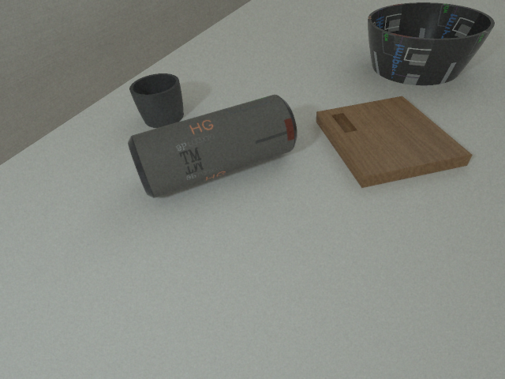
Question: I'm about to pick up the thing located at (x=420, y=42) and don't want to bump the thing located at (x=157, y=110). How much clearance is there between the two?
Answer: approximately 9.0 in

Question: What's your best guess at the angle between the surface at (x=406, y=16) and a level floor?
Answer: approximately 77 degrees

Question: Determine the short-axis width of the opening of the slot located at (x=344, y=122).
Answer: approximately 0.5 in

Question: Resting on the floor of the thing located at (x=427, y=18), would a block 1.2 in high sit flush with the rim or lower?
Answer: yep

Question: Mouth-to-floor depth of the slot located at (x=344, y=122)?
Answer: approximately 0.3 in

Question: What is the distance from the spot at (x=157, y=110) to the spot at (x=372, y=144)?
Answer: approximately 8.4 in

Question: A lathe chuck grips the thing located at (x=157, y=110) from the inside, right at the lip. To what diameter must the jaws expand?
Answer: approximately 1.8 in

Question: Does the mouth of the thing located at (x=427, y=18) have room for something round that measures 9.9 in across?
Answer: nope

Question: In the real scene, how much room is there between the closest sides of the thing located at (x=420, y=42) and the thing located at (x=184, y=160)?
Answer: approximately 6.5 in

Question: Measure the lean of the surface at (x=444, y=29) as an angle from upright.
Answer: approximately 15 degrees

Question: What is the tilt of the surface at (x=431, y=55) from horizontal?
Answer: approximately 76 degrees

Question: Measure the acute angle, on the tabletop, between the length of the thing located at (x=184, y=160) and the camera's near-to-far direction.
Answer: approximately 70 degrees

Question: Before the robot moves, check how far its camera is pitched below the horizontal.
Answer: approximately 44 degrees

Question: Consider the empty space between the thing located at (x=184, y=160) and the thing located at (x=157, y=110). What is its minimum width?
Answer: approximately 2.5 in

